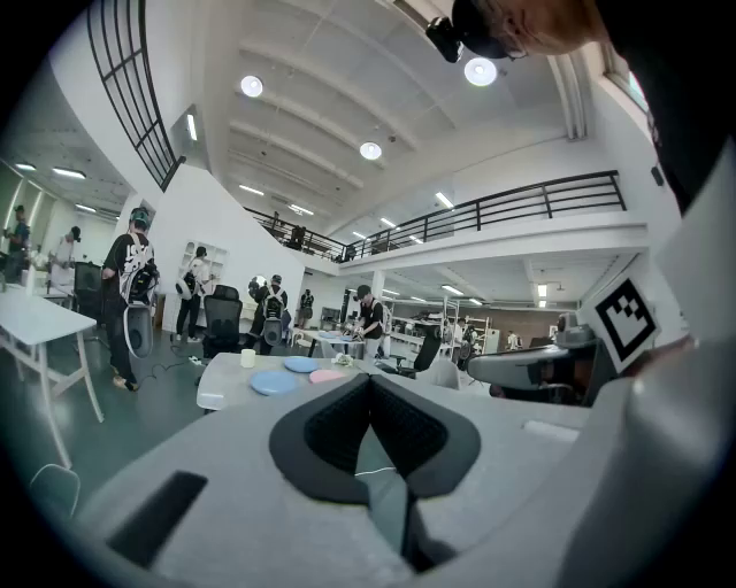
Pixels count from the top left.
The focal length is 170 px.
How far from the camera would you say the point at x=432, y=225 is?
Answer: Depth: 382 cm.
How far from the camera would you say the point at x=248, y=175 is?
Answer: Depth: 476 cm.
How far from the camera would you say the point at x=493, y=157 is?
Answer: Depth: 280 cm.
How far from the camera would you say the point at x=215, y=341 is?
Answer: Depth: 157 cm.
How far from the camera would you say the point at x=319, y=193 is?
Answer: Depth: 601 cm.
